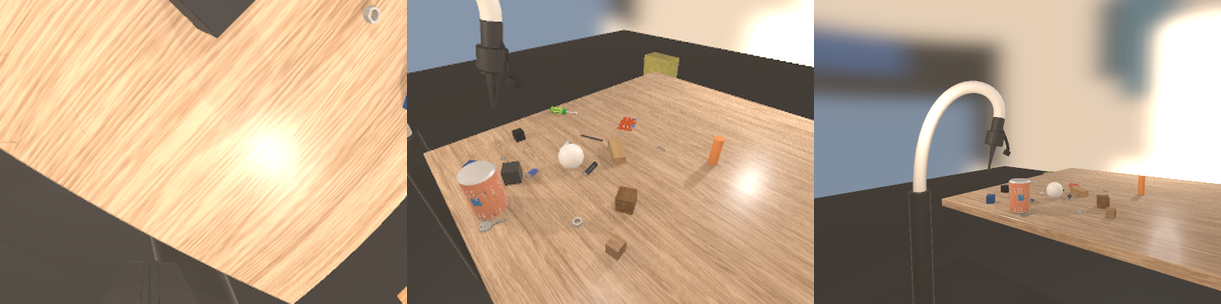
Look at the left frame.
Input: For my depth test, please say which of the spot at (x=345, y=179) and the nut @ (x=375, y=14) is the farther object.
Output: It would be the spot at (x=345, y=179).
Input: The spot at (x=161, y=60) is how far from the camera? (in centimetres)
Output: 16 cm, roughly.
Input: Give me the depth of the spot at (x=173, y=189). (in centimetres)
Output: I'd say 19 cm.
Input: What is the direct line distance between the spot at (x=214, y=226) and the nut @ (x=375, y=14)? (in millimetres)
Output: About 165 mm.
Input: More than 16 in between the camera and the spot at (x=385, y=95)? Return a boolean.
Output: False
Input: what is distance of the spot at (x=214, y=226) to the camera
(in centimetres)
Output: 22 cm or so.
